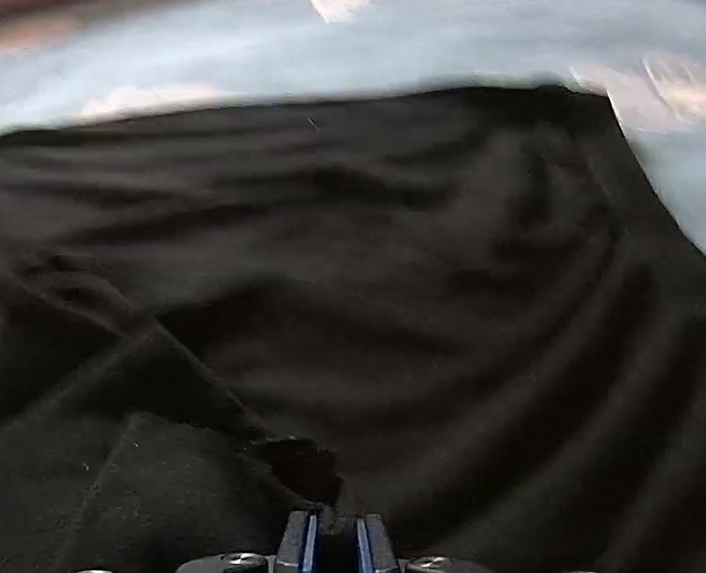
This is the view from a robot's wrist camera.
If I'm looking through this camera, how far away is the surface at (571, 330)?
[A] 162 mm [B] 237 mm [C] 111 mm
[B]
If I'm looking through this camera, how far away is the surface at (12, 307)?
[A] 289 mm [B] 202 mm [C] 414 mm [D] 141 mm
[B]
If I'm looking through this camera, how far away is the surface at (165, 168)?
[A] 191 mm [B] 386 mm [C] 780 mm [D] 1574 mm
[B]
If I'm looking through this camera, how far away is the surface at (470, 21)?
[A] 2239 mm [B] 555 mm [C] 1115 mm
[B]
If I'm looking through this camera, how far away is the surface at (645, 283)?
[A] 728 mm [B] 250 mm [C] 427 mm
[B]
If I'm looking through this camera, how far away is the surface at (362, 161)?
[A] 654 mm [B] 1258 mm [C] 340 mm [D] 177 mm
[C]
